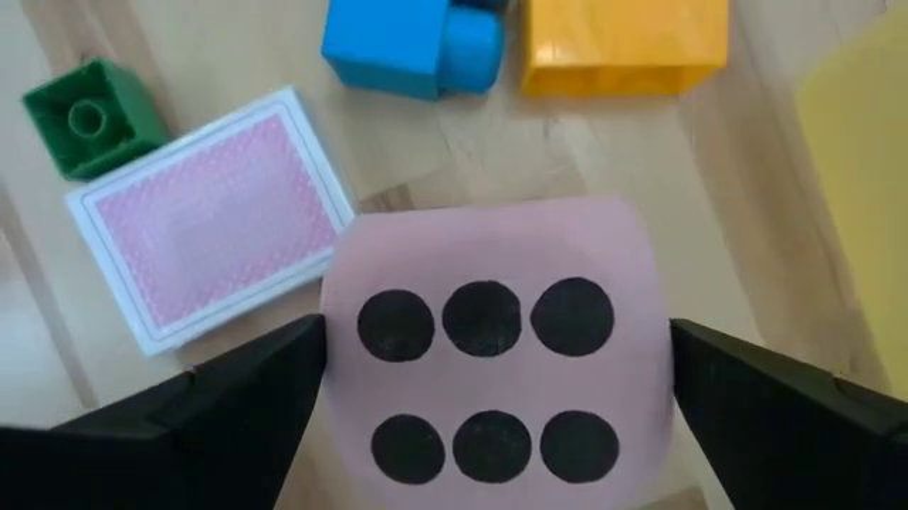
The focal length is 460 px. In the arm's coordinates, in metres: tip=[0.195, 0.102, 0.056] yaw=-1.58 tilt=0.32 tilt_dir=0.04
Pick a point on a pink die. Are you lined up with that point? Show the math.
Pink die: pixel (500, 373)
Spot straight below the gripper: (498, 336)
Error right in the image ≈ 0.000 m
Error up in the image ≈ -0.007 m
Image right, in the arm's axes = (cos(yaw), sin(yaw)) = (cos(-1.58), sin(-1.58)) = (-0.009, -1.000)
Image up, in the arm's axes = (-sin(yaw), cos(yaw)) = (1.000, -0.009)
Move = error right × image right + error up × image up = 0.000 × (-0.009, -1.000) + (-0.007) × (1.000, -0.009) = (-0.007, 0.000) m
New position = tip + move = (0.195, 0.102) + (-0.007, 0.000) = (0.188, 0.102) m
Distance to move = √((-0.007)² + 0.000²) = 0.007 m
Lined up (within 0.02 m)? 0.007 < 0.02, so yes
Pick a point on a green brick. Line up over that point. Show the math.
Green brick: pixel (95, 119)
Spot straight below the gripper: (498, 336)
Error right in the image ≈ -0.137 m
Error up in the image ≈ 0.065 m
Image right, in the arm's axes = (cos(yaw), sin(yaw)) = (cos(-1.58), sin(-1.58)) = (-0.009, -1.000)
Image up, in the arm's axes = (-sin(yaw), cos(yaw)) = (1.000, -0.009)
Move = error right × image right + error up × image up = -0.137 × (-0.009, -1.000) + 0.065 × (1.000, -0.009) = (0.066, 0.136) m
New position = tip + move = (0.195, 0.102) + (0.066, 0.136) = (0.261, 0.238) m
Distance to move = √(0.066² + 0.136²) = 0.151 m
Lined up before the move (within 0.02 m)? 0.151 ≥ 0.02, so no
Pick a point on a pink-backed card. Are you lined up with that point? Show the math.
Pink-backed card: pixel (213, 221)
Spot straight below the gripper: (498, 336)
Error right in the image ≈ -0.094 m
Error up in the image ≈ 0.028 m
Image right, in the arm's axes = (cos(yaw), sin(yaw)) = (cos(-1.58), sin(-1.58)) = (-0.009, -1.000)
Image up, in the arm's axes = (-sin(yaw), cos(yaw)) = (1.000, -0.009)
Move = error right × image right + error up × image up = -0.094 × (-0.009, -1.000) + 0.028 × (1.000, -0.009) = (0.029, 0.094) m
New position = tip + move = (0.195, 0.102) + (0.029, 0.094) = (0.224, 0.196) m
Distance to move = √(0.029² + 0.094²) = 0.098 m
Lined up (within 0.02 m)? 0.098 ≥ 0.02, so no
